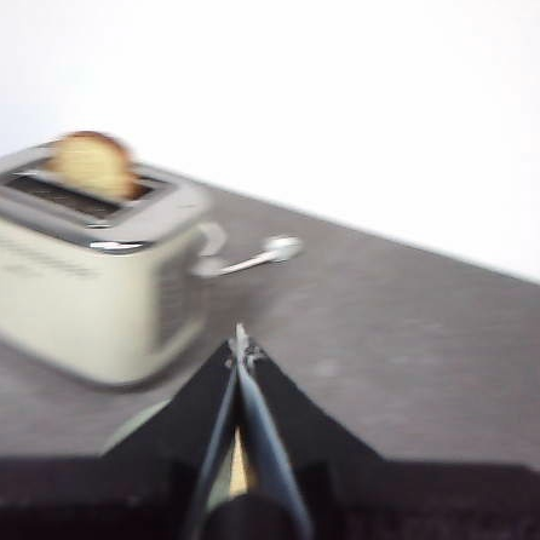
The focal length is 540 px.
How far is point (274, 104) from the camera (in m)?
0.865
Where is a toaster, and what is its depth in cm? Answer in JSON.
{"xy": [88, 280], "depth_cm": 48.7}
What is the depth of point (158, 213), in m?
0.505
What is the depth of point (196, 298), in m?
0.580
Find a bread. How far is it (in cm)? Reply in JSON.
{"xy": [88, 159], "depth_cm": 53.0}
